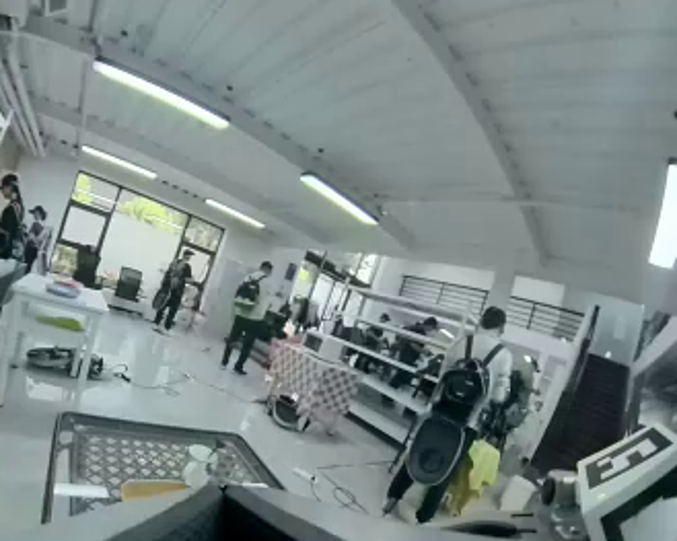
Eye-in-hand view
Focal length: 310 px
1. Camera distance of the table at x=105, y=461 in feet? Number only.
1.6
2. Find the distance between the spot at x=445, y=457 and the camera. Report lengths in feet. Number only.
6.4
